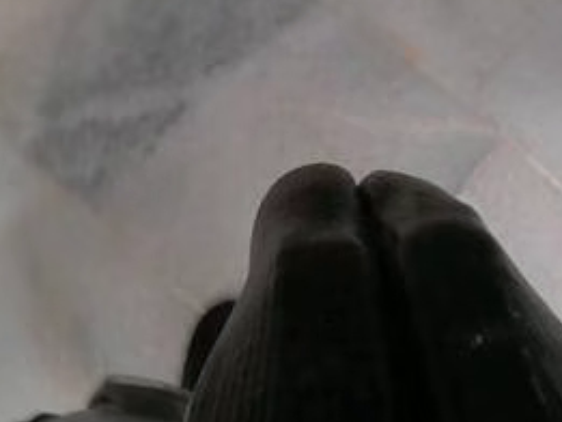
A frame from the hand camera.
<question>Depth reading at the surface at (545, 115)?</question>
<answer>Approximately 66.1 cm.</answer>
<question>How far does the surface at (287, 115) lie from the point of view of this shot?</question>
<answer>Somewhere near 68.3 cm.</answer>
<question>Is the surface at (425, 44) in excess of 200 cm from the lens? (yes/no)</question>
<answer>No</answer>
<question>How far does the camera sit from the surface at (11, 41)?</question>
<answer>71.4 cm.</answer>
